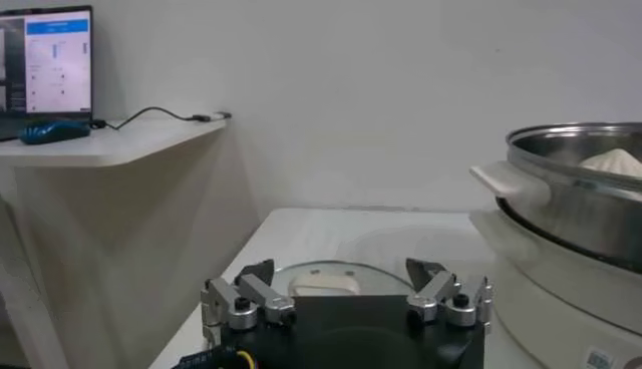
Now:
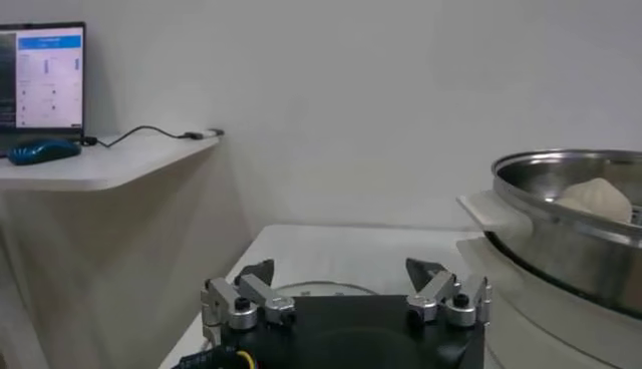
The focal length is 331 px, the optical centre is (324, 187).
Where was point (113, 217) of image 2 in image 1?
[123, 202]
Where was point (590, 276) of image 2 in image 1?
[611, 238]
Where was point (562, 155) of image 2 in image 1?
[578, 129]
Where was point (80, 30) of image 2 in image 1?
[87, 14]
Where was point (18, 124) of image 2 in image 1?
[29, 109]
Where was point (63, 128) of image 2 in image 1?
[72, 112]
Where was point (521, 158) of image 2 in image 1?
[536, 132]
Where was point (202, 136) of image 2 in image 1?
[209, 119]
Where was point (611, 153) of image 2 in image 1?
[629, 125]
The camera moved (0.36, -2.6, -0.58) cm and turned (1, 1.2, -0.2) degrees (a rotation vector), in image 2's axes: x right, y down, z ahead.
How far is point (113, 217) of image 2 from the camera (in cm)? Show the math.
Same point in image 1: (123, 202)
Lens distortion: small
With the camera's turn undone = (123, 202) rotated by (-1, -1.2, 0.2) degrees = (113, 207)
Shift in y = 207 - 217 = -10 px
Pixels from centre = 207 - 187 = 20 px
Depth = (focal length * move down - pixels from centre * move ahead) / shift = (331 * (-2.6) - 20 * (-0.58)) / (-10) = (-860.6 - (-11.6)) / (-10) = -849 / (-10) = 84.9 cm
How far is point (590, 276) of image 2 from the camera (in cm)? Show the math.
Same point in image 1: (611, 238)
Lens distortion: small
With the camera's turn undone = (611, 238) rotated by (-1, -1.2, 0.2) degrees = (600, 244)
Shift in y = 244 - 276 = -32 px
Pixels from centre = 244 - 187 = 57 px
Depth = (focal length * move down - pixels from centre * move ahead) / shift = (331 * (-2.6) - 57 * (-0.58)) / (-32) = (-860.6 - (-33.06)) / (-32) = -827.54 / (-32) = 25.9 cm
